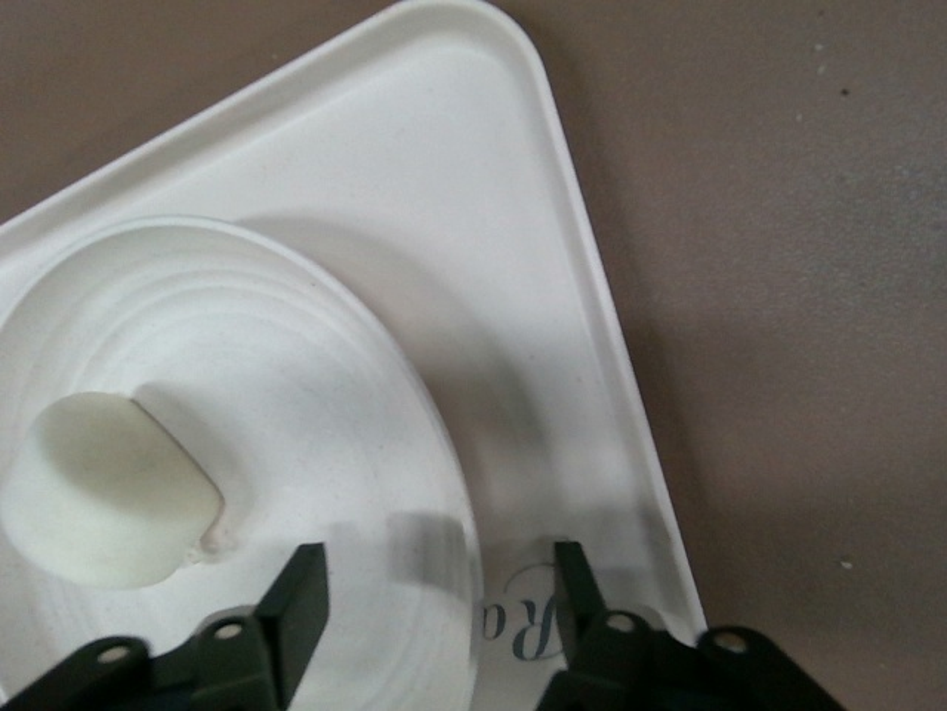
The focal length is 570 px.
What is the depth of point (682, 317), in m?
0.146
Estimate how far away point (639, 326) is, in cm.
14.9
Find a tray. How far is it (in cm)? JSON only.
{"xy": [496, 194], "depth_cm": 15.5}
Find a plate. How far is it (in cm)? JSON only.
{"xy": [327, 402], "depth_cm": 17.4}
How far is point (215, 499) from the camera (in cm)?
18.8
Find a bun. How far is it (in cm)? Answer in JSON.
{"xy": [108, 491], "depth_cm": 16.3}
